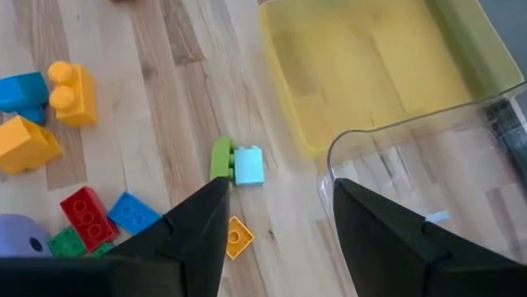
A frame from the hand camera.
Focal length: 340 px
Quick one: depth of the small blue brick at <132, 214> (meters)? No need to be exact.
0.37m.
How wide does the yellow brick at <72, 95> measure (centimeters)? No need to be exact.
5cm.
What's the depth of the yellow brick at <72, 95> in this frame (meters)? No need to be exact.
0.37m.
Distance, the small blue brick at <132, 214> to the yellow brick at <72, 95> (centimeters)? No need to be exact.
15cm.
